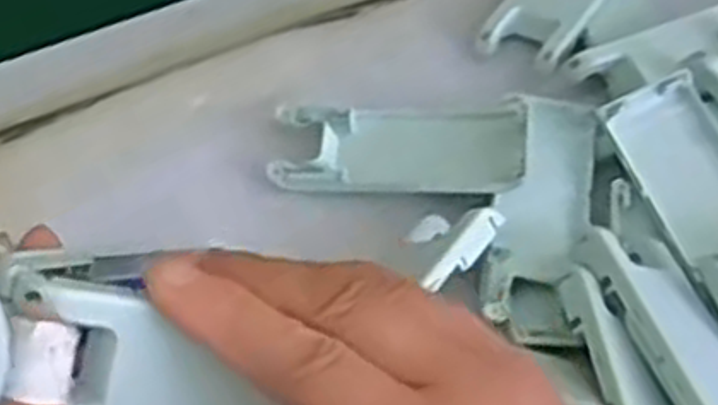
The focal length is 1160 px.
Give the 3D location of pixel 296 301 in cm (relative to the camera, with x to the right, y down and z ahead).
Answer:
(-1.5, 2.4, 27.8)

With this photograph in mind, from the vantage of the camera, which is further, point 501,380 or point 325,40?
point 325,40

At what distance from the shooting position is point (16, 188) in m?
0.47

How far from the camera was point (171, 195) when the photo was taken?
1.566 ft

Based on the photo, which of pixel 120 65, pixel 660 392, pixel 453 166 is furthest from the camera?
pixel 120 65

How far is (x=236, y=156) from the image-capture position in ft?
1.58

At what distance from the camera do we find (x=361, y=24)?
54.4cm

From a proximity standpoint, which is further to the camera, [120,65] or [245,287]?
[120,65]

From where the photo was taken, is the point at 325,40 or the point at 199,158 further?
the point at 325,40

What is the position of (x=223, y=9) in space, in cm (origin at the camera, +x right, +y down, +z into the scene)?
(-6.5, -9.3, 56.1)

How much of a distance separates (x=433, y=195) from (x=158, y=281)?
0.719ft

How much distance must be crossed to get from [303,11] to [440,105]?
84 millimetres

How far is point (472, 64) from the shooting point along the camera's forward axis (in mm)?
533

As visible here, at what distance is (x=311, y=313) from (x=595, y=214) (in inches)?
8.97

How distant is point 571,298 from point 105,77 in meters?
0.23

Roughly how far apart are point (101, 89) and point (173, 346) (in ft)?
0.87

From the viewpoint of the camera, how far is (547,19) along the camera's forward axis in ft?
1.77

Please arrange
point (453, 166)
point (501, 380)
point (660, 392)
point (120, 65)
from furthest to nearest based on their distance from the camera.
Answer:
point (120, 65) → point (453, 166) → point (660, 392) → point (501, 380)

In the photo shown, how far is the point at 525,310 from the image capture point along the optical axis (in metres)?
0.45

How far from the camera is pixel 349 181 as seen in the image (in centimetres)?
47.9

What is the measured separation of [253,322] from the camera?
10.63 inches

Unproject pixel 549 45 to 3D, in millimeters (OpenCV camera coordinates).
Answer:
(82, -68, 531)
